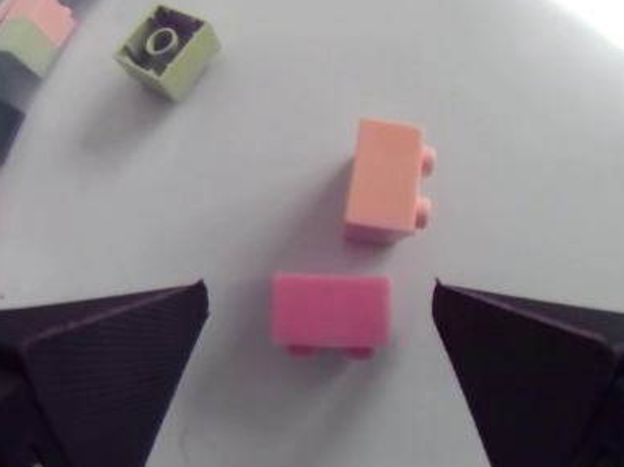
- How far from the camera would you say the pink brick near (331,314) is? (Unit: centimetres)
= 9.3
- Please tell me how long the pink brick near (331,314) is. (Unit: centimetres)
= 3.1
